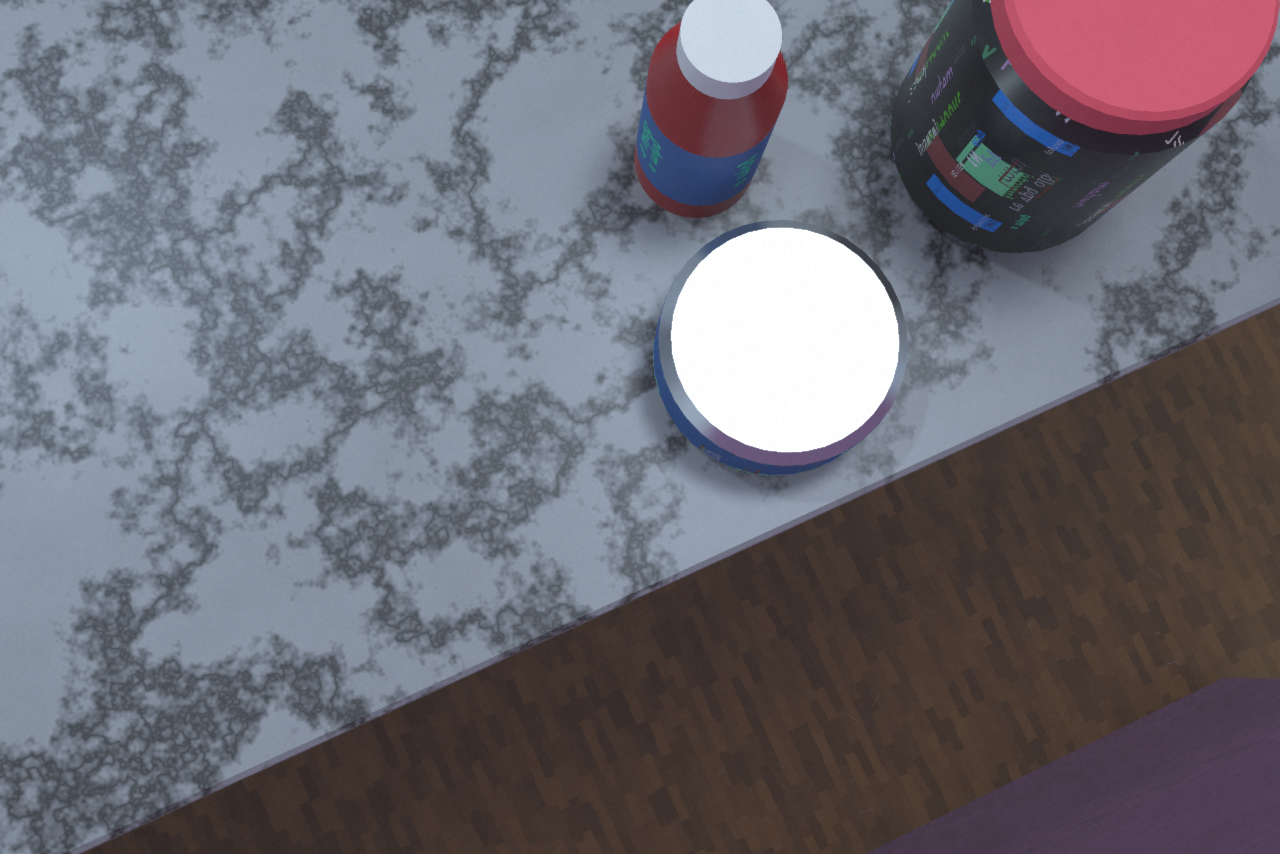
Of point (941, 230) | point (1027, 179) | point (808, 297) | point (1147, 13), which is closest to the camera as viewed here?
point (1147, 13)

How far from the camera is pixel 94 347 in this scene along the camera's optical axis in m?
0.521

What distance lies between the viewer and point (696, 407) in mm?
495

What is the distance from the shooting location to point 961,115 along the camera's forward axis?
46.9 cm

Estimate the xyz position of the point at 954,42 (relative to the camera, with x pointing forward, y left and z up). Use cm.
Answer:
(45.9, -9.7, 11.8)

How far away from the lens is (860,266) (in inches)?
19.92

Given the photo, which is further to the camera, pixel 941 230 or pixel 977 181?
pixel 941 230

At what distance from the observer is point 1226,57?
421 mm

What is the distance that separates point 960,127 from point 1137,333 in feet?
0.403

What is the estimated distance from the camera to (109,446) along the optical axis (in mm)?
516

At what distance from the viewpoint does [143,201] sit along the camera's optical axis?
530mm

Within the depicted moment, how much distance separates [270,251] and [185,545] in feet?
0.353

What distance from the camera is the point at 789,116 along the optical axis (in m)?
0.550

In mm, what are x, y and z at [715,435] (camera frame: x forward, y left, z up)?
(496, -25, -3)

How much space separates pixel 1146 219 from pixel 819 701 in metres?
0.796

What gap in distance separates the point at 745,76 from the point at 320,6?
192 millimetres

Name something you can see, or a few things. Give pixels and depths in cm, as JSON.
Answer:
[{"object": "bottle", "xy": [710, 106], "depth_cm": 45.2}]

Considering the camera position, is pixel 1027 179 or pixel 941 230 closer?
pixel 1027 179
